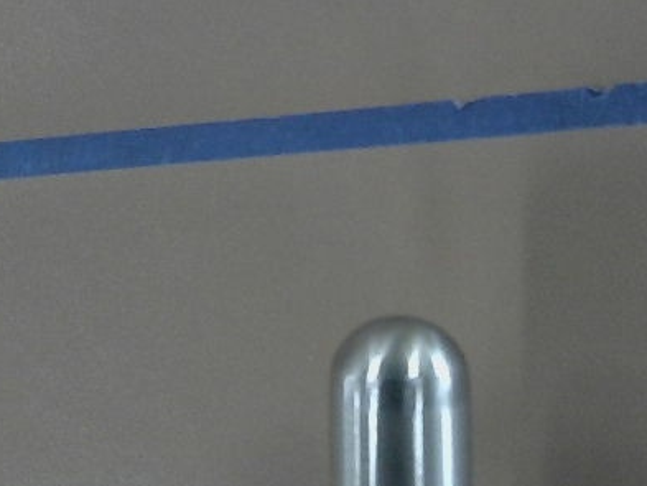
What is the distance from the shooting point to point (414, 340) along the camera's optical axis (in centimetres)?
16.2

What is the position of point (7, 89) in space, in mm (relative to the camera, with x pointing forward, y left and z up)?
(206, 84, 41)

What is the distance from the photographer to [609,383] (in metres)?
0.18

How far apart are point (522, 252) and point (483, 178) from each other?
0.02 meters

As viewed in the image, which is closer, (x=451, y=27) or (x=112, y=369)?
(x=451, y=27)

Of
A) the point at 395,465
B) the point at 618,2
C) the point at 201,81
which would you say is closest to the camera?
the point at 395,465

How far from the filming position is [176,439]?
202 millimetres

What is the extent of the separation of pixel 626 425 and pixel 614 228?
0.05 metres

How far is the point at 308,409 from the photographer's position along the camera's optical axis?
0.637 feet

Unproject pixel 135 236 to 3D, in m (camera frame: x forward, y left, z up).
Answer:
(0.201, 0.049, 0.002)

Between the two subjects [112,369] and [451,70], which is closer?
[451,70]

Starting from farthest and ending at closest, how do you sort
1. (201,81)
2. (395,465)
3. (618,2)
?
(201,81)
(618,2)
(395,465)

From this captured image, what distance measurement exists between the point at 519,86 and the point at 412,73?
26 mm

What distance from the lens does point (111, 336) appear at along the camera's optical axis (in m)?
0.20

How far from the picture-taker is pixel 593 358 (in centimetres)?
18.0

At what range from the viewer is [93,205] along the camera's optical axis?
20.3cm

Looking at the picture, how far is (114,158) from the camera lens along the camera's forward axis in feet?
0.66

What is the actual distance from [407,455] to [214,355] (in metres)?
0.07

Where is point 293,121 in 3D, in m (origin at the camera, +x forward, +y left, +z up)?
(0.192, 0.007, 0.031)

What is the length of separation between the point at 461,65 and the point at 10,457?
15.8 centimetres

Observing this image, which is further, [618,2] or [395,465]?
[618,2]

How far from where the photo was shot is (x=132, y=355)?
0.20 metres

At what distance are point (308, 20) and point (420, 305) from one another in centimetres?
7.6
